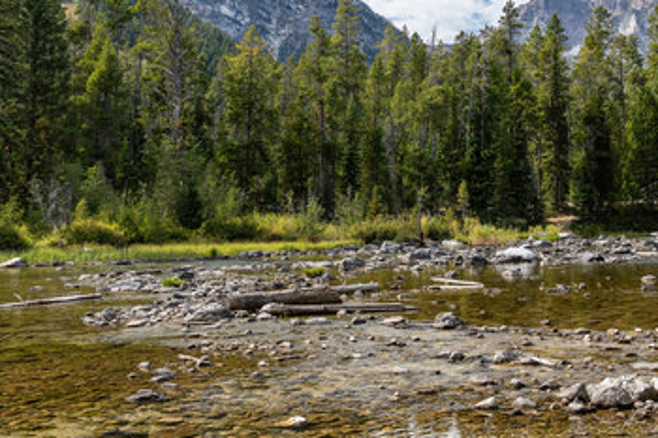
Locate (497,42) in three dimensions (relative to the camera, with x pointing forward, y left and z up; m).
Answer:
(65.83, -16.71, 17.55)

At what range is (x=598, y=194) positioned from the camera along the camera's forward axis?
2222 inches

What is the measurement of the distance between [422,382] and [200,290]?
11684 mm

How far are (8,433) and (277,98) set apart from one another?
6574 centimetres

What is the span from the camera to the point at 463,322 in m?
14.6

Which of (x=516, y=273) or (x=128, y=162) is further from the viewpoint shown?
(x=128, y=162)

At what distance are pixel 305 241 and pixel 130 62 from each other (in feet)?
125

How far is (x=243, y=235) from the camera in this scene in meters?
43.1

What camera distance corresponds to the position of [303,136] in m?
59.0

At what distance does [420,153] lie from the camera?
186ft

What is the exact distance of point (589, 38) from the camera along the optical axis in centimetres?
6583

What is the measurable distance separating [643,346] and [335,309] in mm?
7433

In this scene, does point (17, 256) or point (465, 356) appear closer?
point (465, 356)

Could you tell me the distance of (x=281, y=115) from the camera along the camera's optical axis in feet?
218

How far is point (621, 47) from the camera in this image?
6992 cm

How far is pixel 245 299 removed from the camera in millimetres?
17067

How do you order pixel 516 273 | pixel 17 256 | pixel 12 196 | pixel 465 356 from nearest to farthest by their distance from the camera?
pixel 465 356 → pixel 516 273 → pixel 17 256 → pixel 12 196

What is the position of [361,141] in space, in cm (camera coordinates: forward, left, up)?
(6262, -320, 707)

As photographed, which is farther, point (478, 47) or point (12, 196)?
point (478, 47)

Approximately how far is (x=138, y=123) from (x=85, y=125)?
405 cm

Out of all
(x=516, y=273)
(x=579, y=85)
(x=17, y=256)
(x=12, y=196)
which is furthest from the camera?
(x=579, y=85)

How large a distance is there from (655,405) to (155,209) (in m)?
36.2

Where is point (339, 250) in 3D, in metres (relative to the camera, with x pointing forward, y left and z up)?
(37.24, -0.75, -1.57)
